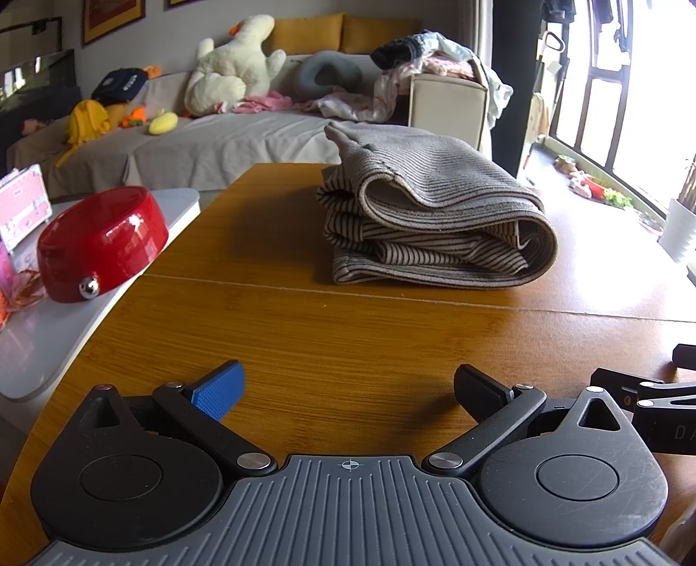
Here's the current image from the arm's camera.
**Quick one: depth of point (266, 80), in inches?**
around 49.3 inches

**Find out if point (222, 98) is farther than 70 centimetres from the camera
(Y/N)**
Y

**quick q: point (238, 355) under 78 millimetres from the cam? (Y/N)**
N

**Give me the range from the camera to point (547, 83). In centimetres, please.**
around 286.1 centimetres

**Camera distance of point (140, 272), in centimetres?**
around 41.8 centimetres

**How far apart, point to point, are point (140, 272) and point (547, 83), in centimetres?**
around 447.0 centimetres

